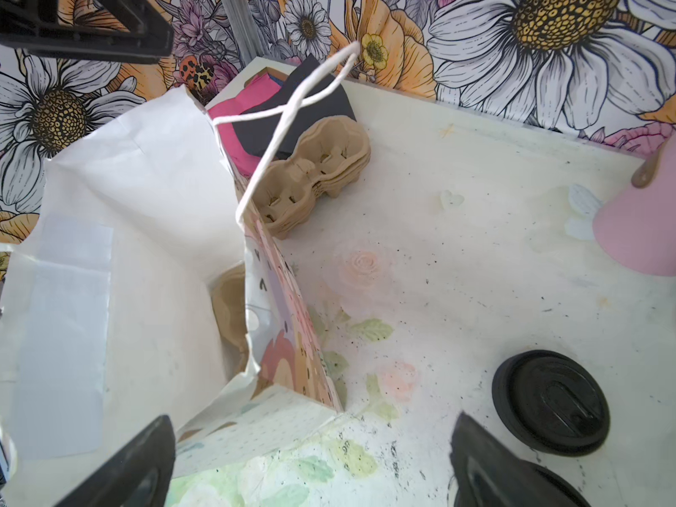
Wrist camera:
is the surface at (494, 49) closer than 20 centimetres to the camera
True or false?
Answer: False.
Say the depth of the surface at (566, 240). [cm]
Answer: Around 39.2 centimetres.
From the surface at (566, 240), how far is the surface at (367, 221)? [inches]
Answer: Around 10.0 inches.
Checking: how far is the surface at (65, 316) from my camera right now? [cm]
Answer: Around 17.4 centimetres.
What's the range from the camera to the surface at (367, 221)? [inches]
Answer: Around 17.6 inches.
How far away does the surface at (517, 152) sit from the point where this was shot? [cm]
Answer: Around 46.8 centimetres.
